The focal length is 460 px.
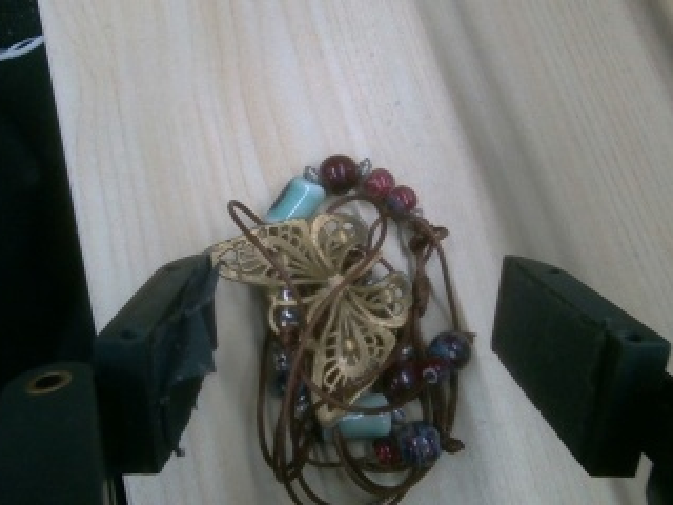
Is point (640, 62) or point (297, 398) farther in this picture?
point (640, 62)

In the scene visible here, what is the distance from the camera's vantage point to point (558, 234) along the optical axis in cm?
12.7

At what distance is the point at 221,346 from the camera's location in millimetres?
111

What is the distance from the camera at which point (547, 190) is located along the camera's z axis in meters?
0.130

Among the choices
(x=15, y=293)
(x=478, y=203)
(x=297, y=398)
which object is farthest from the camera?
(x=15, y=293)

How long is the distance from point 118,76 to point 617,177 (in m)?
0.142

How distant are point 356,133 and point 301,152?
0.016 meters

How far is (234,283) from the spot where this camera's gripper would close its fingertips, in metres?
0.029

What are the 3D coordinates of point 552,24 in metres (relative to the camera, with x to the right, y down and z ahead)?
(0.065, -0.069, 0.141)

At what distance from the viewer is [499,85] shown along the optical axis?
0.442 feet

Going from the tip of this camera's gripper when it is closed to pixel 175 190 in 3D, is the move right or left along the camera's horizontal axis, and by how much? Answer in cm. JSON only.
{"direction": "left", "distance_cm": 4.5}

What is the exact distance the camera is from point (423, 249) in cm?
11.9

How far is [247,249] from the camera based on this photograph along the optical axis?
0.346 ft

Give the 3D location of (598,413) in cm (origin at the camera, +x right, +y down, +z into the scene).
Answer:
(3.8, 2.3, 6.8)

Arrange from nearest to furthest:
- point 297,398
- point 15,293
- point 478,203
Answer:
point 297,398 → point 478,203 → point 15,293

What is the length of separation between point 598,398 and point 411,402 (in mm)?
47

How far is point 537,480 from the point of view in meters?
0.113

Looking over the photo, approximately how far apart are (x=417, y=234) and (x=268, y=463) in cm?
6.7

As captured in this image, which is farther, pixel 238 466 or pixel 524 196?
pixel 524 196

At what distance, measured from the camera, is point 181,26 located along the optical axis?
0.418ft

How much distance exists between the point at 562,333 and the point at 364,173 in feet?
0.203

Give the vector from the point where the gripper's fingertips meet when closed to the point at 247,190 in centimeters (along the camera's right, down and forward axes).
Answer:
(-2.7, -2.3, 0.7)

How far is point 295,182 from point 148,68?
0.055 m

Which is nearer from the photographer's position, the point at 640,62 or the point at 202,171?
the point at 202,171

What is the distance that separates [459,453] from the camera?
11.2cm

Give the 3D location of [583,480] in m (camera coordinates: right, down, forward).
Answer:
(0.060, 0.056, 0.114)

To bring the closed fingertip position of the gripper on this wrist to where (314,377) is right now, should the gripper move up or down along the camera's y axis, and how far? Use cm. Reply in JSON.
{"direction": "down", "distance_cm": 2.1}
